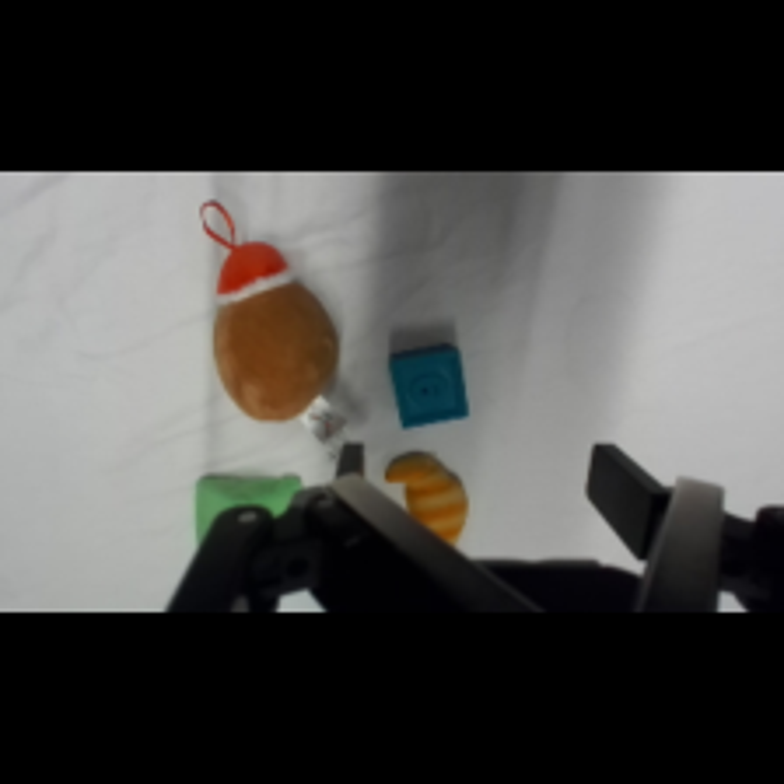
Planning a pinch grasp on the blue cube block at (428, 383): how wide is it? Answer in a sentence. The true width of the blue cube block at (428, 383) is 5.2 centimetres.
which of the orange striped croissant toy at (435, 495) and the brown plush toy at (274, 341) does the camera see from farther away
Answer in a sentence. Of the orange striped croissant toy at (435, 495) and the brown plush toy at (274, 341), the one with the larger depth is the orange striped croissant toy.
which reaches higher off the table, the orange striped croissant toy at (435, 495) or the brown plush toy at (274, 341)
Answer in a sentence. The one that's taller is the brown plush toy.
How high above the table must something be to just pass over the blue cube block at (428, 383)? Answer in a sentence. Measured up from the table, the highest point of the blue cube block at (428, 383) is at 5.3 centimetres.
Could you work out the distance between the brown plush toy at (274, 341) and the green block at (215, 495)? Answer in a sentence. A straight line from the brown plush toy at (274, 341) to the green block at (215, 495) would be 17.2 centimetres long.
